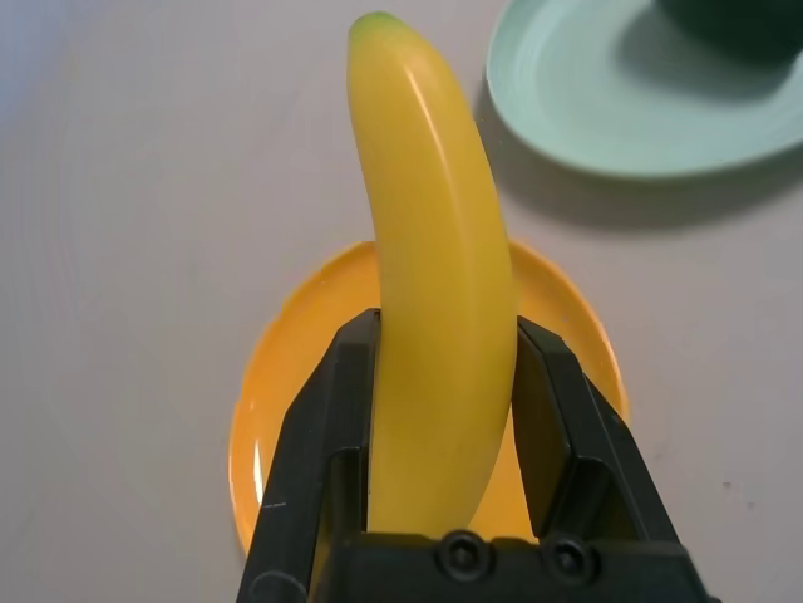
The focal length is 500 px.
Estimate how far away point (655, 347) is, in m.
0.207
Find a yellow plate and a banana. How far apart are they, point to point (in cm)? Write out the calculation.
Yellow plate: at (339, 292), depth ~ 29.9 cm
Banana: at (447, 339), depth ~ 10.5 cm
Difference across the image ~ 4.9 cm
Depth difference = 29.9 - 10.5 = 19.4 cm
Distance = sqrt(difference across the image**2 + depth difference**2) = sqrt(4.9**2 + 19.4**2) = 20.0 cm
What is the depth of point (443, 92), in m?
0.105
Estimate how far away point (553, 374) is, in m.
0.099
